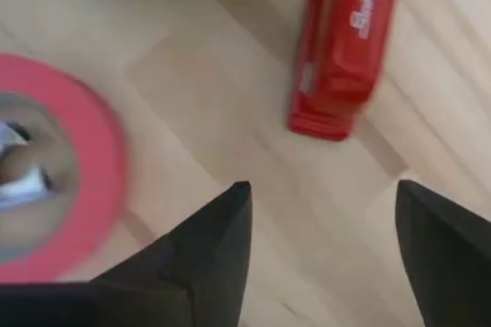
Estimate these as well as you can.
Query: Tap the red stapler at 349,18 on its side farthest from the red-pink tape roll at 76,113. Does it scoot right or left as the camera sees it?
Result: Left
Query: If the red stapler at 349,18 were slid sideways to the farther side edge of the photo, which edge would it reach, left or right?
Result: Left
